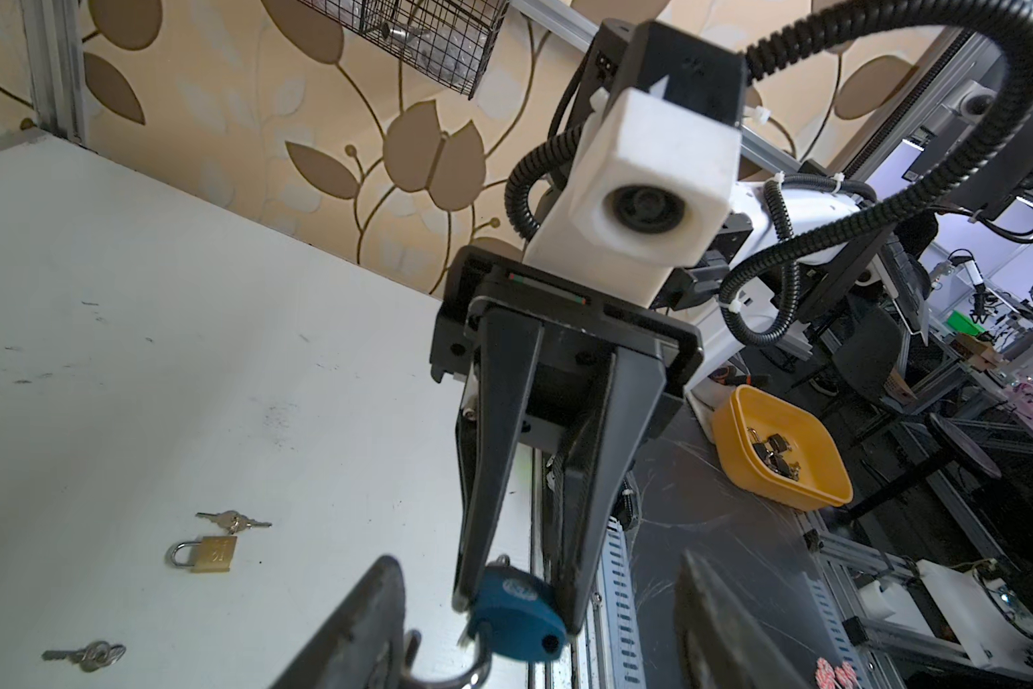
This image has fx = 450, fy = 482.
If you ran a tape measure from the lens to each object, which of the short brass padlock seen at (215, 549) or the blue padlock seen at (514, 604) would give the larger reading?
the short brass padlock
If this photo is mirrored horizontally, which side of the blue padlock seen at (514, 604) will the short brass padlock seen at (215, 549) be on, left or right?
right
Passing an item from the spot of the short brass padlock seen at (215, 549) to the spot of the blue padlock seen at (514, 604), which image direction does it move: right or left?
right
